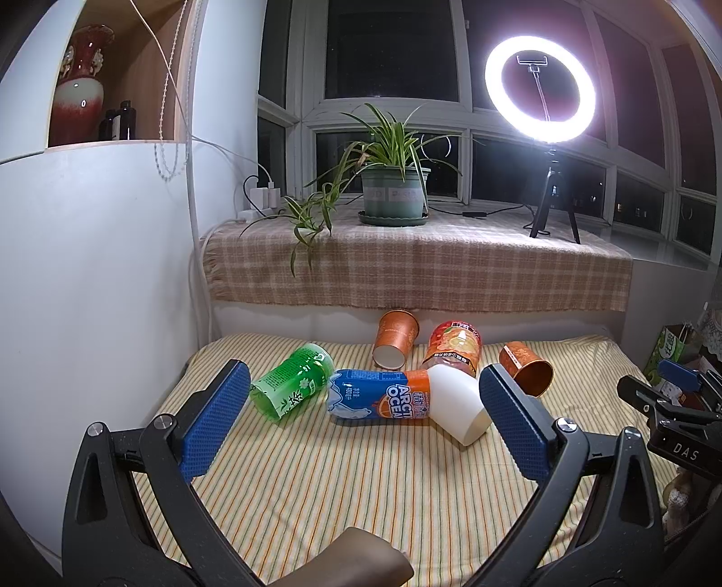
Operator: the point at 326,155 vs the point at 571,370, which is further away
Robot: The point at 326,155
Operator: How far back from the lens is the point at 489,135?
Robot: Around 96.8 cm
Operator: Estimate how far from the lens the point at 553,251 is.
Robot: Around 41.7 cm
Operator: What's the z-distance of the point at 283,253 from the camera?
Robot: Around 46.9 cm
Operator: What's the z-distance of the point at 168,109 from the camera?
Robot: Around 32.8 cm
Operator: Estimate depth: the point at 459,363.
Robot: Around 32.2 cm
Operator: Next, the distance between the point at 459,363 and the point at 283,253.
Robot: Around 33.4 cm
